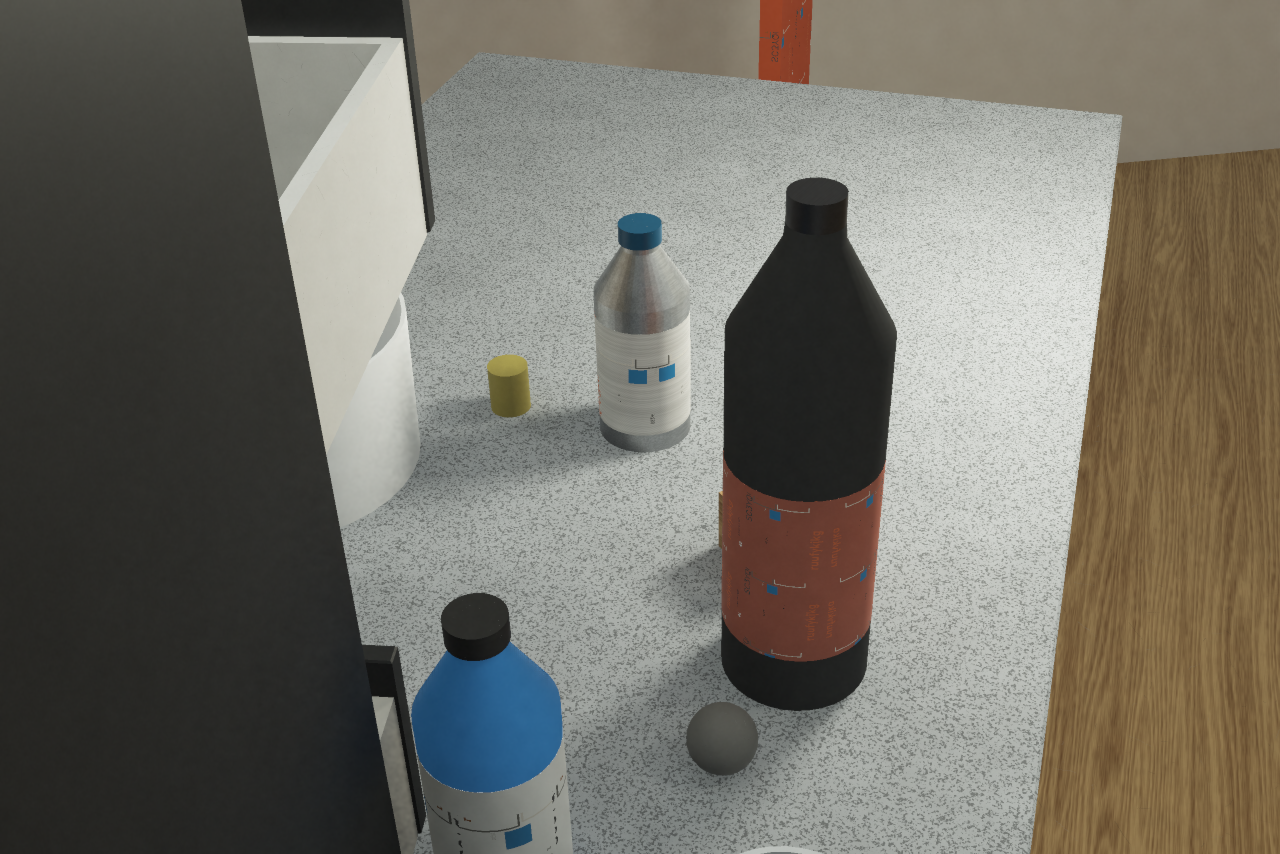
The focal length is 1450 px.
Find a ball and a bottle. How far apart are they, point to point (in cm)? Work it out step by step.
Ball: pixel (722, 738), depth ~ 78.1 cm
Bottle: pixel (643, 342), depth ~ 99.7 cm
Gap in the image plane ~ 23.0 cm
Depth gap = 99.7 - 78.1 = 21.6 cm
Total distance = sqrt(gap in the image plane**2 + depth gap**2) = sqrt(23.0**2 + 21.6**2) = 31.6 cm
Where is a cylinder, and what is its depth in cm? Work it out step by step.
Pixel: (509, 385)
Edges: (506, 355), (511, 416)
Span in the image = sqrt((511 - 506)**2 + (416 - 355)**2) = 61 px
True span ~ 4.6 cm
Depth = focal length * true span / span in the image = 1450 * 4.6 / 61 = 109.3 cm
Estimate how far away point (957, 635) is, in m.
0.890
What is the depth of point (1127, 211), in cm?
316.2
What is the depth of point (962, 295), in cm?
122.2
